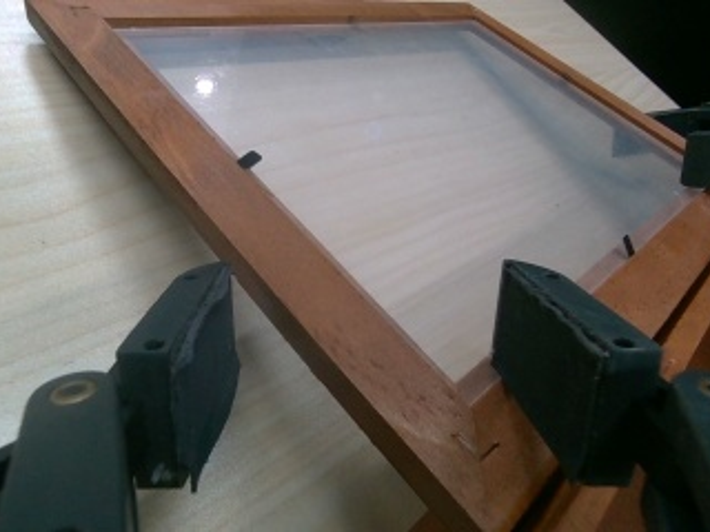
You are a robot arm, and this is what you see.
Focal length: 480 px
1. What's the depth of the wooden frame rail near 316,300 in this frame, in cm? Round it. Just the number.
9
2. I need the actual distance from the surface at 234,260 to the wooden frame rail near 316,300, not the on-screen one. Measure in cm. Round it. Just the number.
2
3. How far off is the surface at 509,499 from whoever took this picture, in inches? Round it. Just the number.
3
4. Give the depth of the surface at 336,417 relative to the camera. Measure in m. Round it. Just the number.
0.13
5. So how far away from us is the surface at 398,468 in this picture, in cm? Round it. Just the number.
8
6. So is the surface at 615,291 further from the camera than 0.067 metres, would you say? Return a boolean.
true
